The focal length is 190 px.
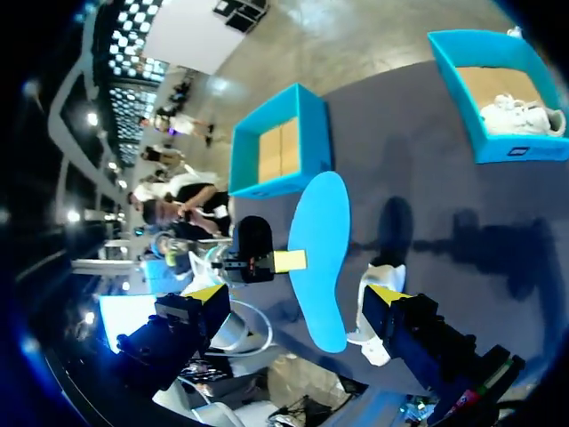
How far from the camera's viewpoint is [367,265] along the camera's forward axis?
0.454 m

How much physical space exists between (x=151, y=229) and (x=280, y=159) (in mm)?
3095

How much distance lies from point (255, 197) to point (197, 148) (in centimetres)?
435.7

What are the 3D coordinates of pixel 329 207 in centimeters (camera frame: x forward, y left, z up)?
(21.2, -3.7, 1.3)

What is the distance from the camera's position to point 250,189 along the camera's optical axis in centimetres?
58.7

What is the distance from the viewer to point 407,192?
0.387m

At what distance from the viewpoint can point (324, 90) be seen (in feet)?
4.878

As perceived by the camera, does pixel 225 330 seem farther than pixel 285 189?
No

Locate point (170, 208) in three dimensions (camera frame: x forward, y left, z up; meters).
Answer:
(1.138, 0.924, 0.074)

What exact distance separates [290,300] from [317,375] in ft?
5.127

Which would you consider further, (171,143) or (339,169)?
(171,143)

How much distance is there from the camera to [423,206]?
360 mm

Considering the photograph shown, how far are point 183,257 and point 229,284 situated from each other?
240.3 centimetres

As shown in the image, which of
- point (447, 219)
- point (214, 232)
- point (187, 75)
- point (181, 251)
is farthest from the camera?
point (187, 75)

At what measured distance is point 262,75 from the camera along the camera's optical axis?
224.9cm

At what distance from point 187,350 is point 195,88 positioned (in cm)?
762.5

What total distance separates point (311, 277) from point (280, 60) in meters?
2.971

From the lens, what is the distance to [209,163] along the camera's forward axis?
3.337 m

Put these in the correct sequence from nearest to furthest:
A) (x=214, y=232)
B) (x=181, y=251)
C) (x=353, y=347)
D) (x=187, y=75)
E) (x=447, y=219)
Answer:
(x=447, y=219), (x=353, y=347), (x=214, y=232), (x=181, y=251), (x=187, y=75)

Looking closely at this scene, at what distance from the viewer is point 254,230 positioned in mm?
309

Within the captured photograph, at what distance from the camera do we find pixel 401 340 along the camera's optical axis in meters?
0.061

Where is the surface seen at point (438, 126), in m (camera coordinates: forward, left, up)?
(0.317, -0.345, 0.224)
